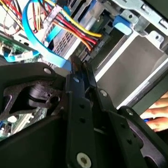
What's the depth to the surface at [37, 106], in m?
0.109 m
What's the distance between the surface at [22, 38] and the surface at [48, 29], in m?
0.057 m
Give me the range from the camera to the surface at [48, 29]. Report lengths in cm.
27.8 cm
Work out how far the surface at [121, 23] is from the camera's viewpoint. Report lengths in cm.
15.9 cm
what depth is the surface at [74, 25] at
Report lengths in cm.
15.8 cm
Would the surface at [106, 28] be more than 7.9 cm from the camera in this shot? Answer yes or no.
yes
